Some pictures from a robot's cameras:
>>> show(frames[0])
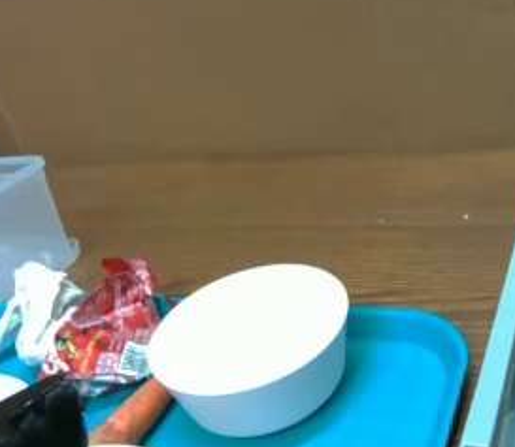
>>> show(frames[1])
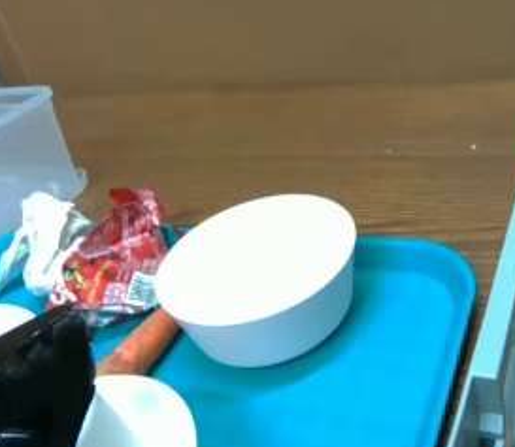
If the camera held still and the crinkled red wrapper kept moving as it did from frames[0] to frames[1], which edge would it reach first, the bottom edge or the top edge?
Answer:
the top edge
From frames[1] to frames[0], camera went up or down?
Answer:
up
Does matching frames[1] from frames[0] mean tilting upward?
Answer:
no
